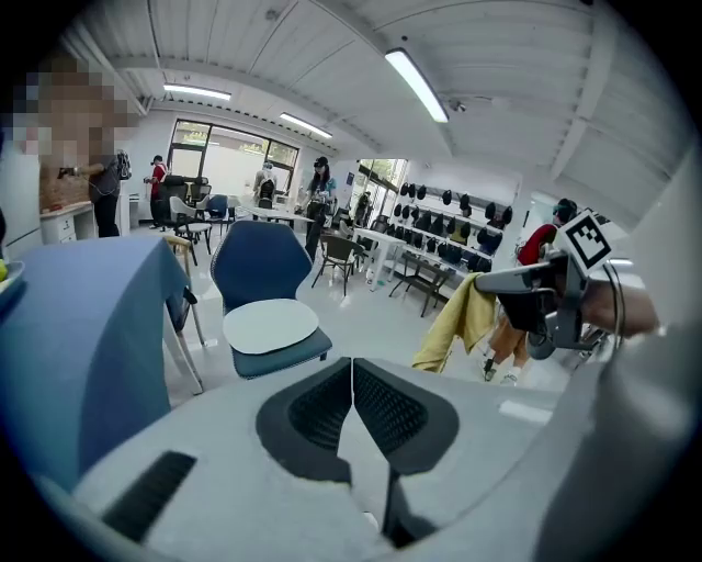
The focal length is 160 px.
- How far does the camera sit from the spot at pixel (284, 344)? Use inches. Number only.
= 22.5
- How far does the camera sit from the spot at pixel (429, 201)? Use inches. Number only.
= 110.1
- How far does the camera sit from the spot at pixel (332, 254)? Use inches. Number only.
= 72.1
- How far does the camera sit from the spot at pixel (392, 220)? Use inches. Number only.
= 127.1
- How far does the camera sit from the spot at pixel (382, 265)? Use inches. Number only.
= 87.2
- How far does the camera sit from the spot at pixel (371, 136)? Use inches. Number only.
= 129.7
